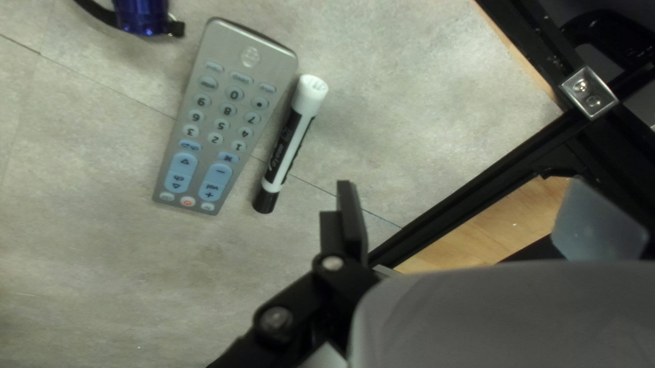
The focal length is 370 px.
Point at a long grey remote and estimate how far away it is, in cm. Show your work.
Position in the image: (244, 65)
Edges: (180, 107), (261, 133)
Size in pixels = √((261 - 180)² + (133 - 107)²) = 85 px
Actual size ≈ 4.7 cm
Depth = focal length · actual size / size in pixels = 370 · 4.7 / 85 = 20.5 cm
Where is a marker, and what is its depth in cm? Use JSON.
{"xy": [308, 98], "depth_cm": 21.8}
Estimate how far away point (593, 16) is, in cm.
21.2
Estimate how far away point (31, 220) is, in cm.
29.9
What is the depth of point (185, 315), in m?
0.440
